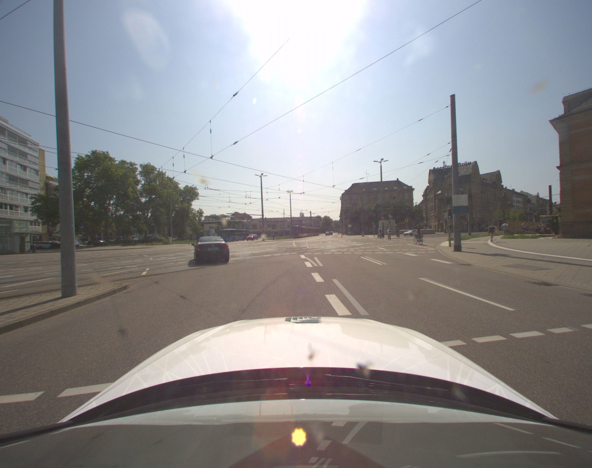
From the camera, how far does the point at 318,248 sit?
1986 centimetres

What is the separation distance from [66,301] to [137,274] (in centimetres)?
421

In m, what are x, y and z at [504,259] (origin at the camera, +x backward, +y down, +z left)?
(-10.44, 1.25, -9.62)

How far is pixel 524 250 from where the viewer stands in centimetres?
1309

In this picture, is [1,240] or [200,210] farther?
[200,210]

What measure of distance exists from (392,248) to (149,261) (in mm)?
17027

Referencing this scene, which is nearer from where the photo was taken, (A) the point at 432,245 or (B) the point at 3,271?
(B) the point at 3,271

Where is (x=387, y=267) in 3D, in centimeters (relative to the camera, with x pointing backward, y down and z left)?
(-960, 147, -379)

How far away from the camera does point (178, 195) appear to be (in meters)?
64.6

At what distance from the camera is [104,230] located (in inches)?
2169

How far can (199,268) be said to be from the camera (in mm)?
9861

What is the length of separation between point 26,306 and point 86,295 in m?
0.89

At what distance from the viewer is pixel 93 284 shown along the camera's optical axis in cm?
706

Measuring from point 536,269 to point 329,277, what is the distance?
7.65 meters

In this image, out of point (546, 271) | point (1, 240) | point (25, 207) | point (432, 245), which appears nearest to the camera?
point (546, 271)

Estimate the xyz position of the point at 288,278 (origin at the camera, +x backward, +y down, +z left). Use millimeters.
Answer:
(-7612, 1545, 416)

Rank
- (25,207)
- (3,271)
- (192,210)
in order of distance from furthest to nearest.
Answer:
(192,210), (25,207), (3,271)

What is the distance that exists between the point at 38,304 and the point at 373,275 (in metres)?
8.62

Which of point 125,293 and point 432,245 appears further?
point 432,245

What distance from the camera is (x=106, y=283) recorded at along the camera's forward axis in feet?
20.8

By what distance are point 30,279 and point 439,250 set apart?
2194 cm

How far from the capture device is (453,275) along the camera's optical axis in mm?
7643

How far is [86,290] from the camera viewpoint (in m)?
5.66
